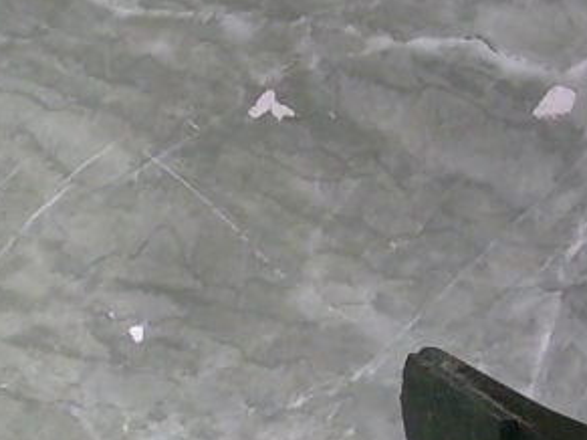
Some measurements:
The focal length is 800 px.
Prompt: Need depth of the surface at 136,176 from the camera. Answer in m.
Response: 0.201 m

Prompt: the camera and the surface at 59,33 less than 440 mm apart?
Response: yes

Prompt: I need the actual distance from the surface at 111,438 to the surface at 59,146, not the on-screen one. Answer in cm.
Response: 8.0 cm

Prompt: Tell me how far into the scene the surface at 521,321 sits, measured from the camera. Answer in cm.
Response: 22.0 cm

